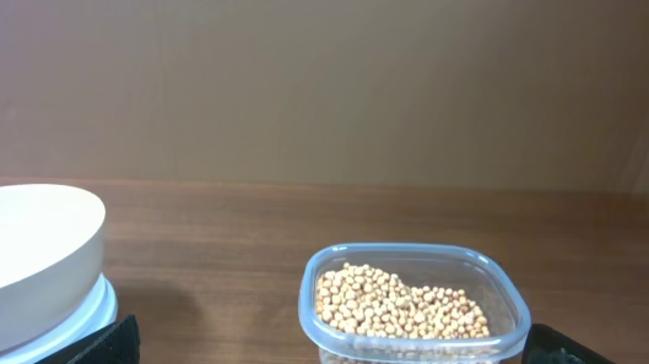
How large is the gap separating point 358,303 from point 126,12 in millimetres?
496

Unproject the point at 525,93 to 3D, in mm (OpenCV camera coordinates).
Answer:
(296, -130, 582)

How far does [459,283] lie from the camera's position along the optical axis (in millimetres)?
340

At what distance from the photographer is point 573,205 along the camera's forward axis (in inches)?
23.53

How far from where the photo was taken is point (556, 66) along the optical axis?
0.565 meters

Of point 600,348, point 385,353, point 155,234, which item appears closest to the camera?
point 385,353

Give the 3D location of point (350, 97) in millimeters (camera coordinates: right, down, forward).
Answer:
(38, -123, 586)

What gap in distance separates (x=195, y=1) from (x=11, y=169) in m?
0.403

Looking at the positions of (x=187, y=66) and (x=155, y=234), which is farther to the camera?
(x=187, y=66)

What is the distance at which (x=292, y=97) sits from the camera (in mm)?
586

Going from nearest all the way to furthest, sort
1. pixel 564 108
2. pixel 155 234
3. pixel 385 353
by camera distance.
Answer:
1. pixel 385 353
2. pixel 155 234
3. pixel 564 108

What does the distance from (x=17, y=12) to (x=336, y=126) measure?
45.4 centimetres

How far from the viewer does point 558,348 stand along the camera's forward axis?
0.079 m

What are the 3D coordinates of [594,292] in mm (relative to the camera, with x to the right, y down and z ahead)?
(284, 116, 406)

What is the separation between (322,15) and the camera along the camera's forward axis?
1.774 feet

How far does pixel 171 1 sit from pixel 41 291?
1.367 feet

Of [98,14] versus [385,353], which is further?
[98,14]

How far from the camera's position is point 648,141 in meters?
0.608

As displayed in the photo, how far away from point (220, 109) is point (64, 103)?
22.8 cm

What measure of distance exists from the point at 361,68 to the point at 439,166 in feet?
0.649

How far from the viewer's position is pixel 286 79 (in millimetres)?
576

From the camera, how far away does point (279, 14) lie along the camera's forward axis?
540 mm

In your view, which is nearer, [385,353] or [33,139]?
[385,353]
